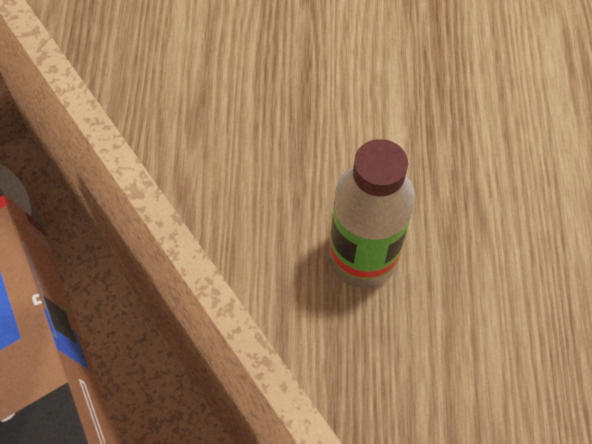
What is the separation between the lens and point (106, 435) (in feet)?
1.354

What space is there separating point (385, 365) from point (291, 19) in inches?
11.32

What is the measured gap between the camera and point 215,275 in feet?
1.188

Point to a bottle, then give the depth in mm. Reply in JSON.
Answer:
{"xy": [371, 215], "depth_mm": 515}

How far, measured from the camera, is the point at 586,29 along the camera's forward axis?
27.62 inches

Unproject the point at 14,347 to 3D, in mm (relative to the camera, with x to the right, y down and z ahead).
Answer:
(-132, 59, 420)

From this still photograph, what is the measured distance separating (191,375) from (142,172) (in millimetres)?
202

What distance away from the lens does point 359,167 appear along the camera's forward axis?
0.497 meters

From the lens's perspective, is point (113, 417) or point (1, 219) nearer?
point (1, 219)

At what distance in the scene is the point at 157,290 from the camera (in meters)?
0.466

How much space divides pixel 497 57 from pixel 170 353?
0.335 metres

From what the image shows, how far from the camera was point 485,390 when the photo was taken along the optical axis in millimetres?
568

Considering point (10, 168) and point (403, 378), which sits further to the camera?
point (10, 168)

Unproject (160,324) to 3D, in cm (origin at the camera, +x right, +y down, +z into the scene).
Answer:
(-8.3, 6.3, 55.1)

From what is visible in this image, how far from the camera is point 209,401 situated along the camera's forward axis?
1.781 feet

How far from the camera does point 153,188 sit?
14.96 inches

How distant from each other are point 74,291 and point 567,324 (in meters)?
0.325

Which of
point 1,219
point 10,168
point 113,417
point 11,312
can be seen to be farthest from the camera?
point 10,168
